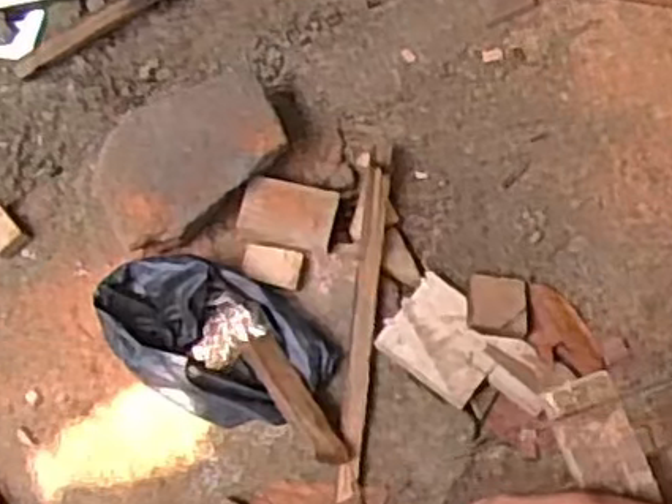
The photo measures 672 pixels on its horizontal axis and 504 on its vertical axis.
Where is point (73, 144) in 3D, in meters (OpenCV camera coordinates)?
(-0.293, -0.120, 1.085)

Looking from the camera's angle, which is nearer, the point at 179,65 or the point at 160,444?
the point at 160,444

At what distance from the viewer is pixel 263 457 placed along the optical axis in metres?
0.979

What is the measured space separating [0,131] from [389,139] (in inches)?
17.15

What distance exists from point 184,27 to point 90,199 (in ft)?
0.743

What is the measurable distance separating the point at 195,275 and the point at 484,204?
12.48 inches

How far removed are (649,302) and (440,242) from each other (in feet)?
0.749

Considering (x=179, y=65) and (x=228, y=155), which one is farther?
(x=179, y=65)

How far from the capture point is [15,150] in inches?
42.79

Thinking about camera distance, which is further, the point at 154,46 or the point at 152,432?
the point at 154,46

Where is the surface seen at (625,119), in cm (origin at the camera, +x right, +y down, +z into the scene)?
(31.3, -14.4, 102.5)

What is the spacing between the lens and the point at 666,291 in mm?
994

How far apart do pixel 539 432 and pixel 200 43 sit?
57.5cm

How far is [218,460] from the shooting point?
980 mm

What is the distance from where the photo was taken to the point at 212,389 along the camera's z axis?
0.956 m

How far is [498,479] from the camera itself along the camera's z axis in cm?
96.0

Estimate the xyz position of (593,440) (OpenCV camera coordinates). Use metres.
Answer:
(0.118, 0.087, 0.436)

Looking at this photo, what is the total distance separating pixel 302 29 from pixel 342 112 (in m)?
0.121

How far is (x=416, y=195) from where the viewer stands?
1037 mm

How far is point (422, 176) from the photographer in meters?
1.039

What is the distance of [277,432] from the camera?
98.7 centimetres
